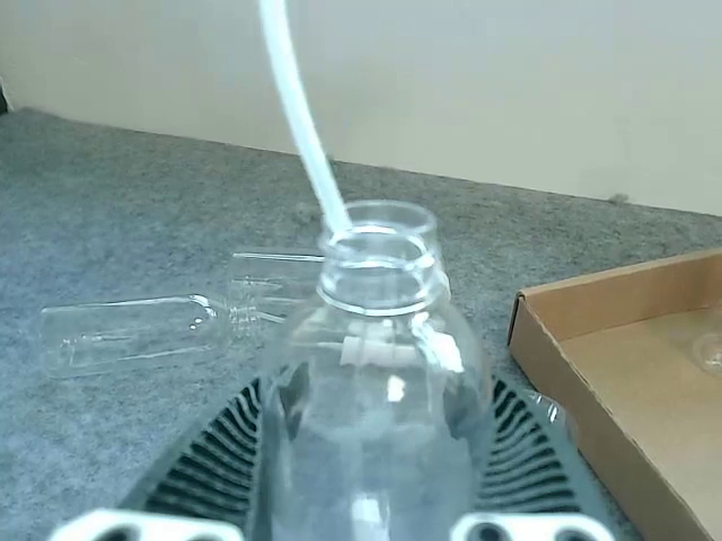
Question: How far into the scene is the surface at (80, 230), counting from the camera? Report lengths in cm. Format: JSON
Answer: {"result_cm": 41.6}

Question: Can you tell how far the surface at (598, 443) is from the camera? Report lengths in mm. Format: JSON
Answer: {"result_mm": 219}

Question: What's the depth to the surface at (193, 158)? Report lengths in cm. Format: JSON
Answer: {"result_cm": 53.1}

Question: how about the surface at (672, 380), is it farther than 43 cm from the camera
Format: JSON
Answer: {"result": false}

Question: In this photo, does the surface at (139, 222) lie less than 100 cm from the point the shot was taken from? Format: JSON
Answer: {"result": true}

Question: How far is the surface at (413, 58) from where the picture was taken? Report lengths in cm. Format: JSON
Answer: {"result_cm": 43.5}

